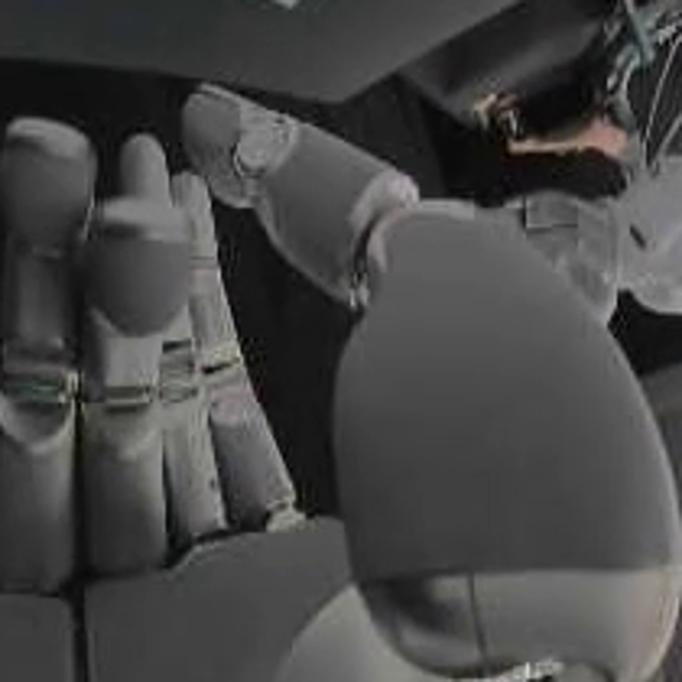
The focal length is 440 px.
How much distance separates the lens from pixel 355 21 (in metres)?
0.49

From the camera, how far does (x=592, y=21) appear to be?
119.7 centimetres

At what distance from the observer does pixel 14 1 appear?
0.20 m

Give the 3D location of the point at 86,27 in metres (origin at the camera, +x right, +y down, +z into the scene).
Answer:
(-0.198, -0.192, 0.266)

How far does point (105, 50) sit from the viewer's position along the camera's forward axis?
0.31 meters

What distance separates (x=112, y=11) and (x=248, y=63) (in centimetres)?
23.5

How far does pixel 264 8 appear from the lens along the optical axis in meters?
0.37

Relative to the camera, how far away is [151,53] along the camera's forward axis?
0.35 metres

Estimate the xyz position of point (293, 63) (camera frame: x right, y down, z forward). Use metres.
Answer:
(-0.062, -0.305, 0.548)

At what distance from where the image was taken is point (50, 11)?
225mm

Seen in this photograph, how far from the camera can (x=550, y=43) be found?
4.375 feet

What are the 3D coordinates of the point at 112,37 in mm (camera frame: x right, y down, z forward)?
(-191, -201, 296)

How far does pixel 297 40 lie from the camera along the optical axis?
1.576ft

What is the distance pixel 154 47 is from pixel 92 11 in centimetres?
9.8
